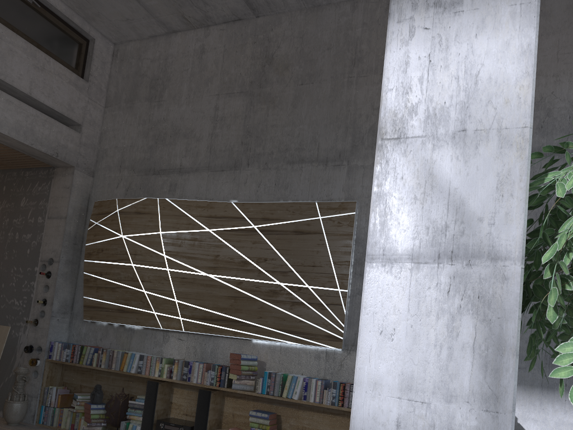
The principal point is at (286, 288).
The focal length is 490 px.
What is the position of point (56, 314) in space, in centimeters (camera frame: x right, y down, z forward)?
(-288, 33, 616)

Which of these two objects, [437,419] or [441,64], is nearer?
[437,419]

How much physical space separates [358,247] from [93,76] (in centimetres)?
432

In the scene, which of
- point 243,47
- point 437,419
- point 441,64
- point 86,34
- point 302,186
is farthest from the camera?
point 86,34

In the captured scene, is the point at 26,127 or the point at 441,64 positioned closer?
the point at 441,64

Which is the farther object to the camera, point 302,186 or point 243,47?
point 243,47

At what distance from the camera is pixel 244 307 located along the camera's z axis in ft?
17.4

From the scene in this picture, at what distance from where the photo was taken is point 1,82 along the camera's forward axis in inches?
212

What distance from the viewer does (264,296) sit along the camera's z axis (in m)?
5.25

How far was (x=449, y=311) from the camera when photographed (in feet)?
4.20

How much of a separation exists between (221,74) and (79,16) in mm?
2037

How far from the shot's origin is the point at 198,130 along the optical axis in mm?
5981

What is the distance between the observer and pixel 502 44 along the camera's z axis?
4.33 feet

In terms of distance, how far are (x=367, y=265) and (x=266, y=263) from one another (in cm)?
396

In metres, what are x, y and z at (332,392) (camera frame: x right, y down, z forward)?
(0.43, 0.97, 4.57)

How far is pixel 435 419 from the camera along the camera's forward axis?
4.12 feet

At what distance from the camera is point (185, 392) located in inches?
218

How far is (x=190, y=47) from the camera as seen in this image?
20.4ft

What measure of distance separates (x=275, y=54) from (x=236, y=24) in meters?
0.75

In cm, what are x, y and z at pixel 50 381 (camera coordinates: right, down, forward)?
(-293, 115, 611)

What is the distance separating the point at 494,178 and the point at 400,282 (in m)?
0.36

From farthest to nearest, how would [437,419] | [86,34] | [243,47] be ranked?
[86,34] → [243,47] → [437,419]

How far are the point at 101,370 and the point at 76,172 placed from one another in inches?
101
